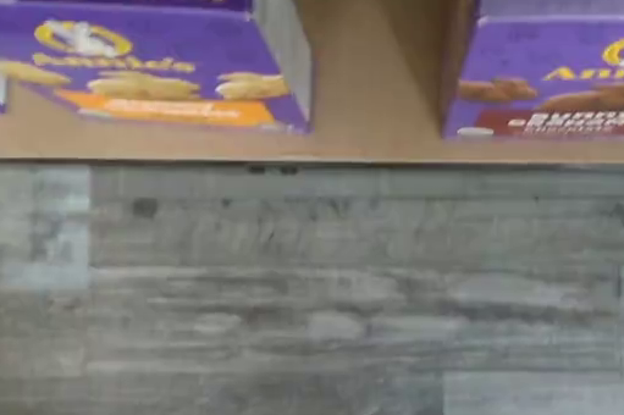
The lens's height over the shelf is 45.4 centimeters.
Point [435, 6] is 0.0 centimeters above the shelf.
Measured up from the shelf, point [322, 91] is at 0.0 centimeters.
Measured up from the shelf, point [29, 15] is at 19.1 centimeters.
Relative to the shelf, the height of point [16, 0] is 19.9 centimeters.
